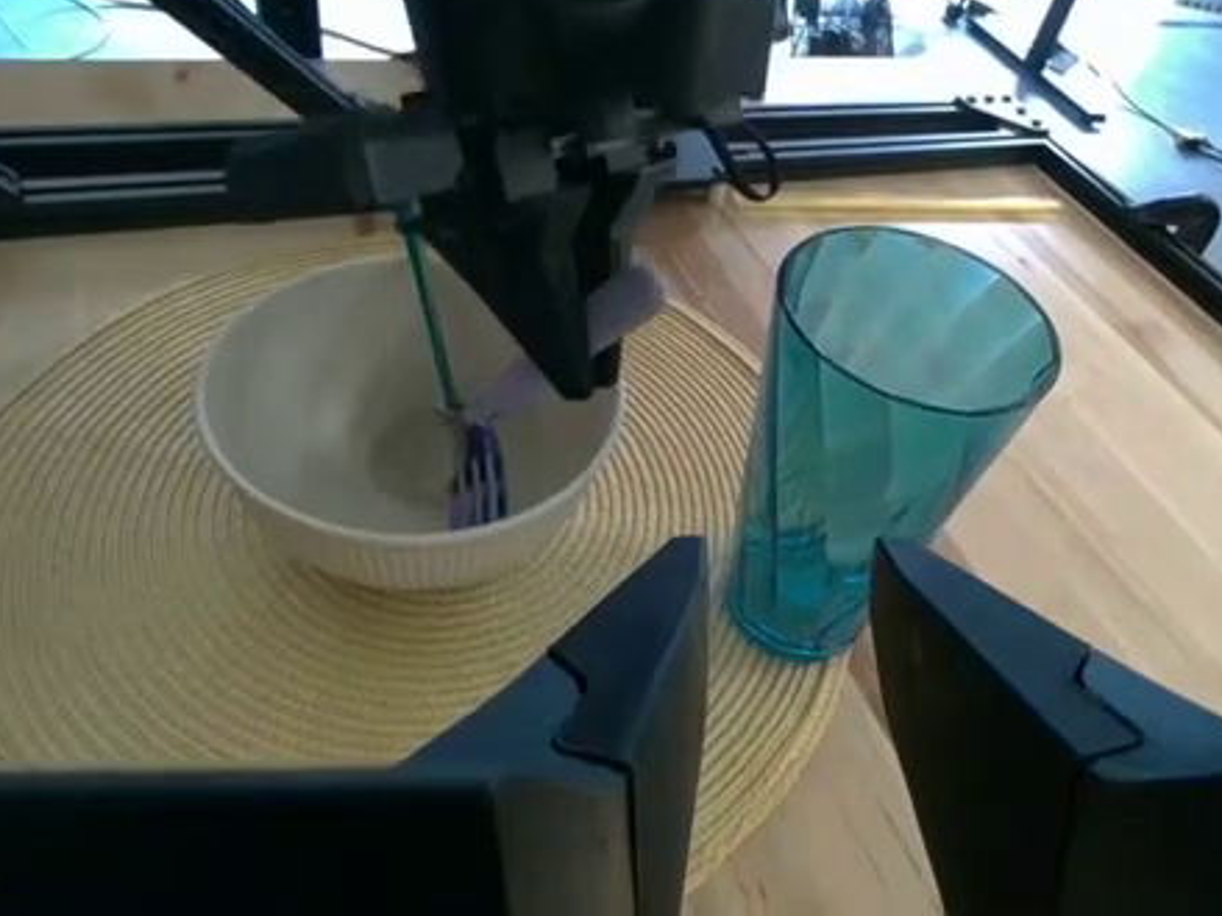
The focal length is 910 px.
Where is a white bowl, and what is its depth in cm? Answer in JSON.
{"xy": [324, 430], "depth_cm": 38.1}
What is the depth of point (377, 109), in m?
0.217
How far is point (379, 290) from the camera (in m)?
0.375
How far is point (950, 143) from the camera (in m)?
0.706
